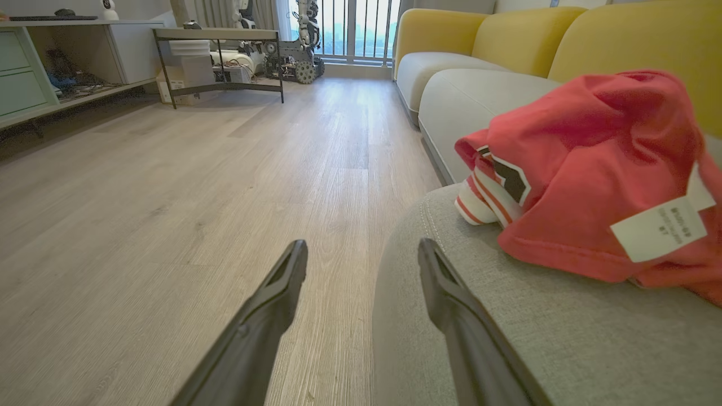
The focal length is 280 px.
does the spot at pixel (215, 274) sit closer to the lens than the wooden floor at (169, 186) does
True or false?

True.

From this vantage point, how far off is the metal-framed table at (218, 36) (cm)? A rough figure will do.

About 170 centimetres.

Now find how far the wooden floor at (169, 186) is from the metal-framed table at (218, 36). Report lengths in cm. A rough figure will do.

About 122 centimetres.

Kindly provide the distance between the spot at pixel (352, 318) and the spot at pixel (538, 278). Report lengths in cm. A rough figure will do.

About 44 centimetres.

Need to know if the spot at pixel (538, 278) is further from the camera than the spot at pixel (362, 82). True or false?

False.

depth of the spot at pixel (252, 87)
Report lengths in cm. A rough figure will do.

About 204 centimetres.

